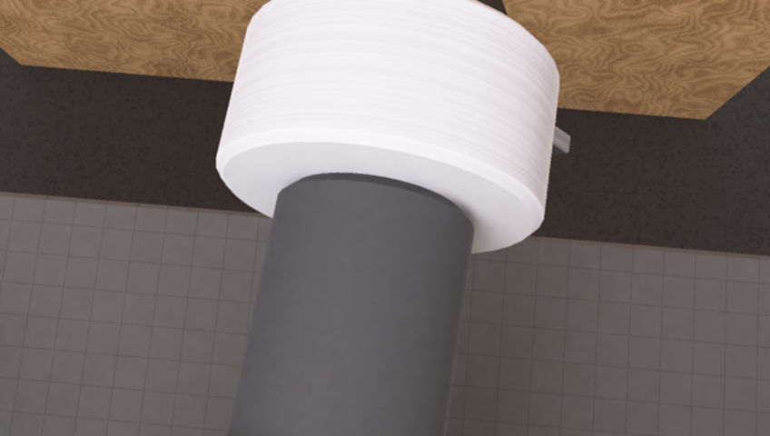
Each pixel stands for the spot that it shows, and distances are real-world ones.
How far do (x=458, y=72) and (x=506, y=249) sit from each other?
165 mm

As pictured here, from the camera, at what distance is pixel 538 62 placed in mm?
209

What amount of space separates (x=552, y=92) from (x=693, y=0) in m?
0.69

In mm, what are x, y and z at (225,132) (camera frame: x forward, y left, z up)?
(211, 37, 20)

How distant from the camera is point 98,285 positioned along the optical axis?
13.71 inches

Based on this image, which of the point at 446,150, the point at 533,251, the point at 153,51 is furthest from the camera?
the point at 153,51

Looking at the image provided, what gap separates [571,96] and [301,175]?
3.193ft

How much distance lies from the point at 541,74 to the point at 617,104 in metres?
0.98

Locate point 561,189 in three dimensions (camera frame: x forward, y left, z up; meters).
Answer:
(1.171, -0.227, 0.037)

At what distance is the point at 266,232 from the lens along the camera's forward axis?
35.1 cm

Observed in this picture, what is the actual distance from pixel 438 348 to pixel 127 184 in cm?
104.2

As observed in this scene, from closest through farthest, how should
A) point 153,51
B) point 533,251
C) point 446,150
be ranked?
point 446,150 < point 533,251 < point 153,51

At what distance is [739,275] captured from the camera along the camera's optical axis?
0.35 metres

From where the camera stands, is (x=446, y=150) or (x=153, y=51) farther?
(x=153, y=51)

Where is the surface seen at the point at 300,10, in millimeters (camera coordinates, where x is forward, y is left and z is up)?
(202, 19, 46)

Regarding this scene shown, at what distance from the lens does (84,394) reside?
0.34 m

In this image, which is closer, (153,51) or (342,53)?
(342,53)

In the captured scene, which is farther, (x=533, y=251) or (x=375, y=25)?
(x=533, y=251)

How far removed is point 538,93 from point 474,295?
15.0 cm

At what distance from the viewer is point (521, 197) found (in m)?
0.20

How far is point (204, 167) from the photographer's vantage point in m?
1.18

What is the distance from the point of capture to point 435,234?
201mm

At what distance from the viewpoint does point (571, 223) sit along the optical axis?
3.816ft
